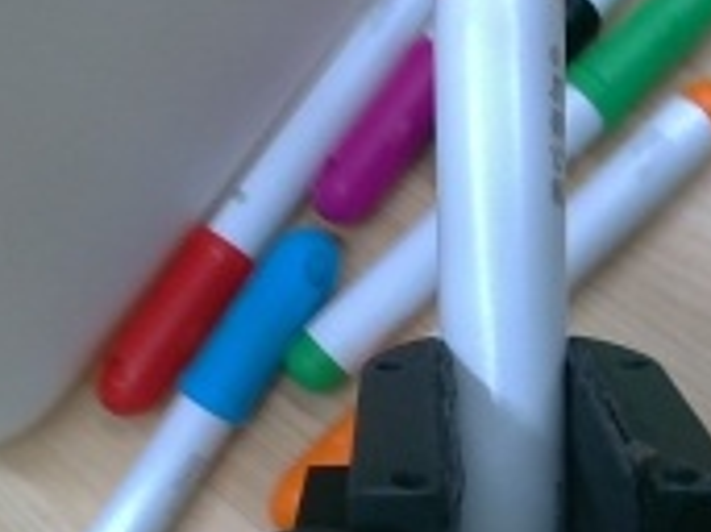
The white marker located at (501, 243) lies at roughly 3.8 in from the camera.
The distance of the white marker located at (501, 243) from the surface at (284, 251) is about 4.4 in.
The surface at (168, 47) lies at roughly 7.0 in from the camera.
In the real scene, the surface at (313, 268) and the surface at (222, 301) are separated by 0.9 in, point to point.
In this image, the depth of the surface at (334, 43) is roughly 8.7 in.
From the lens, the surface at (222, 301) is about 8.2 in away.
